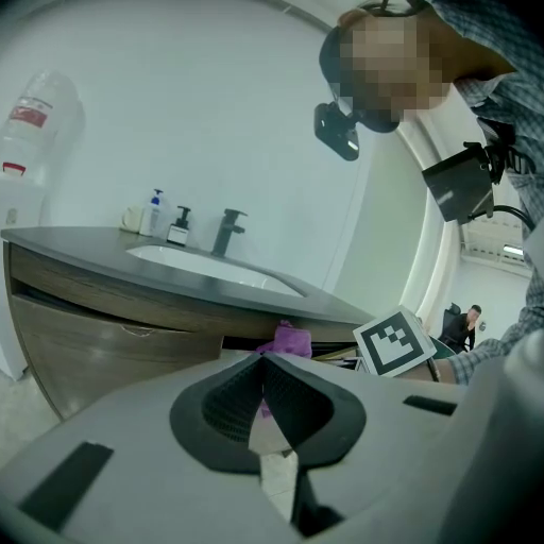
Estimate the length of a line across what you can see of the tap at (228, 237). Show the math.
Real span ≈ 18.0 cm
Edges: (223, 256), (237, 210)
Apparent span = sqrt((237 - 223)^2 + (256 - 210)^2) = 48 px
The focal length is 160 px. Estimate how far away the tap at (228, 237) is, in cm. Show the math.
Depth = focal length * real span / apparent span = 160 * 18.0 / 48 = 60.0 cm
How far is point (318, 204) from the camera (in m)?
0.756
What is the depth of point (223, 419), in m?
0.063
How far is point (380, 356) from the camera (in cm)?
13.0
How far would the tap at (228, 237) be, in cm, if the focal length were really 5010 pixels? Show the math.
Depth = focal length * real span / apparent span = 5010 * 18.0 / 48 = 1878.8 cm
